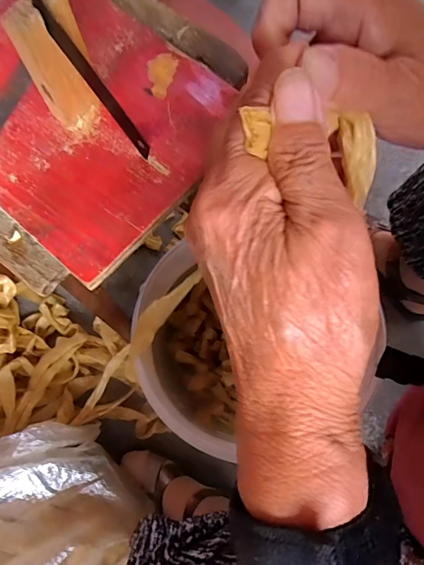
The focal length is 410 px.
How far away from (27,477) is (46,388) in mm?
206

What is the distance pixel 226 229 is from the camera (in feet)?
0.44

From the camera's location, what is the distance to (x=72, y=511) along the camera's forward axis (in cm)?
46.0

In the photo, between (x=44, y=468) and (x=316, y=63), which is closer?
(x=316, y=63)

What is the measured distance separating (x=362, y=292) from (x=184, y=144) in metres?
0.19

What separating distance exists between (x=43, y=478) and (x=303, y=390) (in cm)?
44.2

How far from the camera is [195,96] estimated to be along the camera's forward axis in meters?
0.29

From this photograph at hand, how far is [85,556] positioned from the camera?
40.7 cm

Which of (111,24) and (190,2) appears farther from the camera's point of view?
(190,2)

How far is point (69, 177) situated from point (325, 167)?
19.0 centimetres

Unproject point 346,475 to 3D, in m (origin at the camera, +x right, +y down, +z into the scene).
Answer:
(0.042, 0.060, 0.126)

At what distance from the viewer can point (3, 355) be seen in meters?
0.63

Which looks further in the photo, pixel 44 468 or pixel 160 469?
pixel 160 469

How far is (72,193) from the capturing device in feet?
0.87

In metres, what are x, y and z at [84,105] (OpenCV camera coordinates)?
(-0.086, -0.119, 0.278)

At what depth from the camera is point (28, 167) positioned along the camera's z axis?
0.889ft

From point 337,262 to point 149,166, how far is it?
179 mm

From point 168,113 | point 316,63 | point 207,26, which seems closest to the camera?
point 316,63

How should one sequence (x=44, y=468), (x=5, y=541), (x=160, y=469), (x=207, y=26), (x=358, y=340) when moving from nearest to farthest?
(x=358, y=340)
(x=5, y=541)
(x=44, y=468)
(x=160, y=469)
(x=207, y=26)

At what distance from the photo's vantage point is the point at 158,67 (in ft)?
0.96

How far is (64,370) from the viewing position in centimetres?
64.9

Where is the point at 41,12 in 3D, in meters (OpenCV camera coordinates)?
(-0.089, -0.141, 0.217)

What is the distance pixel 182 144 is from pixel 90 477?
0.42 metres
